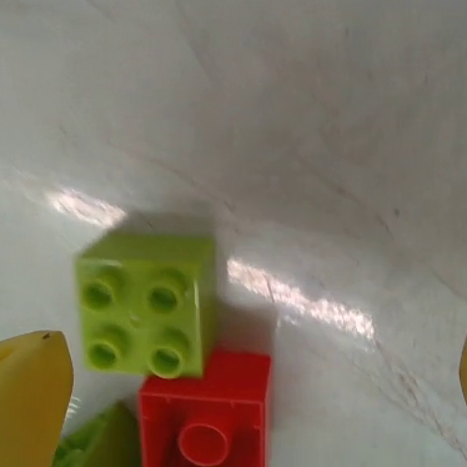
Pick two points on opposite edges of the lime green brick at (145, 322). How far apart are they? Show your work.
Actual span ≈ 3.7 cm
Edges: (145, 231), (145, 375)
Span in the image = 375 - 231 = 144 px
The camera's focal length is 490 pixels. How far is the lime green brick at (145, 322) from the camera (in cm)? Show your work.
Distance = focal length * actual span / span in the image = 490 * 3.7 / 144 = 12.6 cm
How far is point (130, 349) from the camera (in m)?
0.12
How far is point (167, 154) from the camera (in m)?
0.13
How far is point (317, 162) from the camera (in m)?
0.13
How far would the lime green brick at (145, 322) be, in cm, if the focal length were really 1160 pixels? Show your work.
Distance = focal length * actual span / span in the image = 1160 * 3.7 / 144 = 29.8 cm
